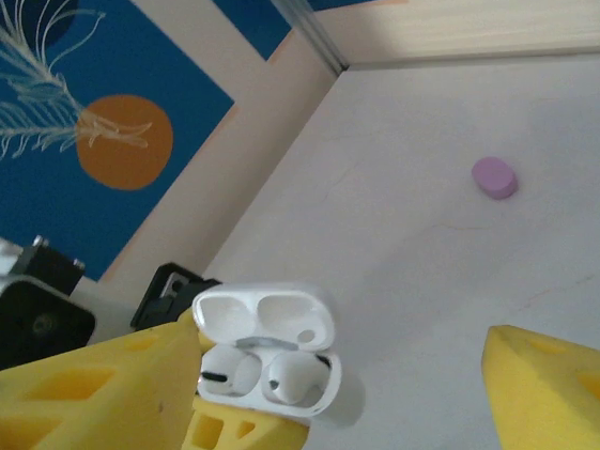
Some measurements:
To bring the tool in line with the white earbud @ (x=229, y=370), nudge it left.
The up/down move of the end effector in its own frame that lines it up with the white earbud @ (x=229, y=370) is 4.3 centimeters down.
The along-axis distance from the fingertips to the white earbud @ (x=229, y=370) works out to 2.9 centimeters.
